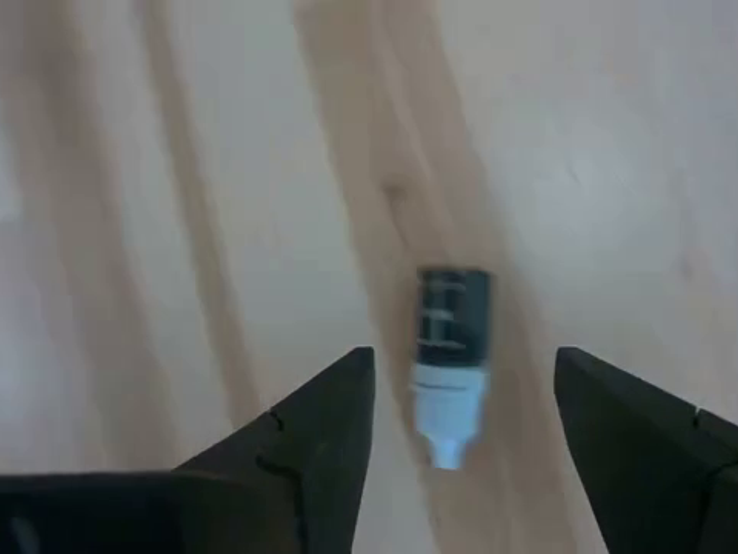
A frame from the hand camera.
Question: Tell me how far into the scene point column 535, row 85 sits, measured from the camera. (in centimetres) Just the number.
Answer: 13.3

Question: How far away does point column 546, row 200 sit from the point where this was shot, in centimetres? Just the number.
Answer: 13.1

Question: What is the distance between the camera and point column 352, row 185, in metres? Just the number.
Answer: 0.138

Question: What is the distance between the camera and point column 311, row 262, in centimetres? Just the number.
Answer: 13.8

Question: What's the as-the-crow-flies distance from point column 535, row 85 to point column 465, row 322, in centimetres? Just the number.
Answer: 6.9

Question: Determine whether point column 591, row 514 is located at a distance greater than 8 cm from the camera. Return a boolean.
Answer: True

